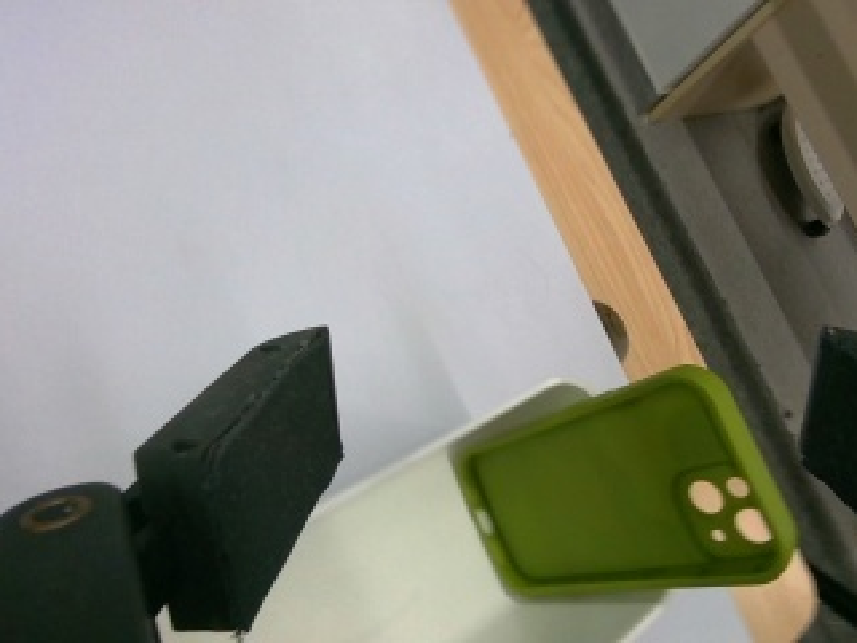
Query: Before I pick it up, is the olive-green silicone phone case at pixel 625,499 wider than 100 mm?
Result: Nope.
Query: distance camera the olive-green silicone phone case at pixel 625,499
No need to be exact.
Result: 23 cm.
